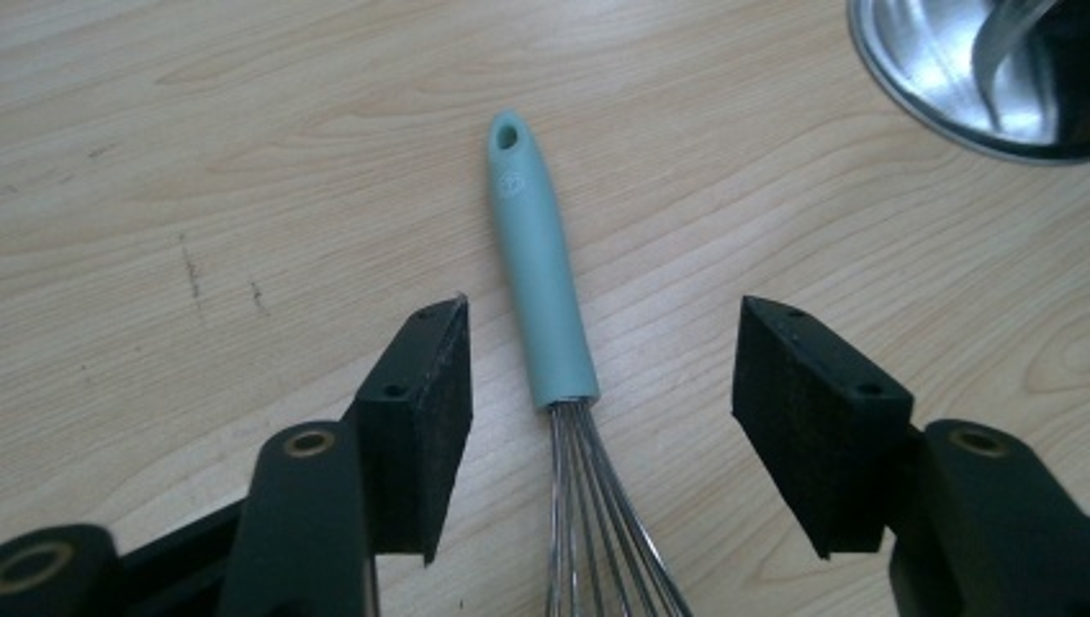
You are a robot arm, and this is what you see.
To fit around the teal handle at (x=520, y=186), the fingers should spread 2.1 centimeters.
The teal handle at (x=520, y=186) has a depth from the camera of 19.9 centimeters.
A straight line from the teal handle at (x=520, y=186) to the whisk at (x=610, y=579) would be 13.5 centimeters long.
